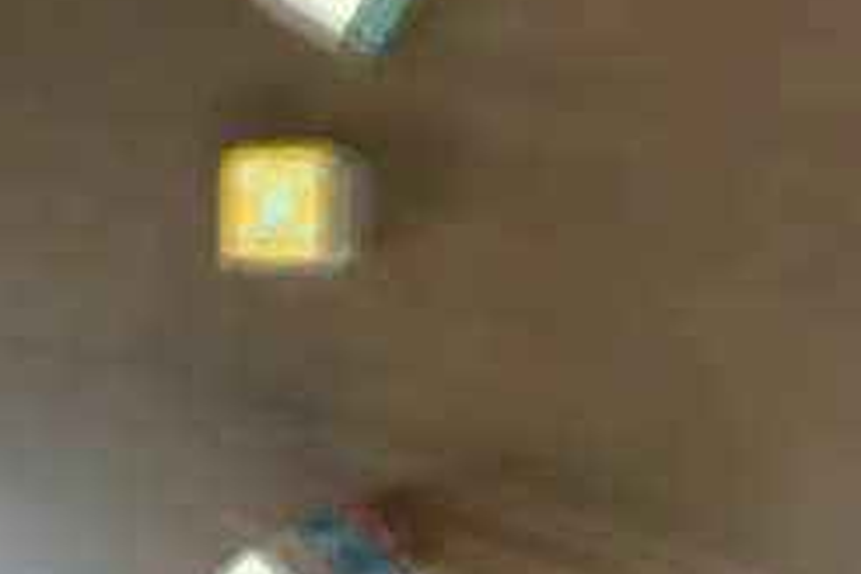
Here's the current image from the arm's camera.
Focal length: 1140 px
**Quick one: depth of the yellow-faced cube, in centimetres? Digits only.**
32.5

**Tell me the width of the yellow-faced cube in the real world. Report lengths in centimetres. Digits only.**
4.1

